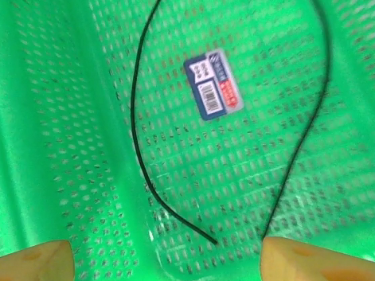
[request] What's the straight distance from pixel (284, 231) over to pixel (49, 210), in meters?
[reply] Roughly 0.17 m
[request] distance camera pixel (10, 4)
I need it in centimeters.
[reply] Roughly 20 cm
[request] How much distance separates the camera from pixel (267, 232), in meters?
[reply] Roughly 0.24 m
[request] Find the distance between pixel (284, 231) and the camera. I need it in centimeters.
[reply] Roughly 24 cm
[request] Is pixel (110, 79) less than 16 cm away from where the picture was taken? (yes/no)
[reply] No
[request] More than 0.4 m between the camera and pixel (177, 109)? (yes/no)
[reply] No
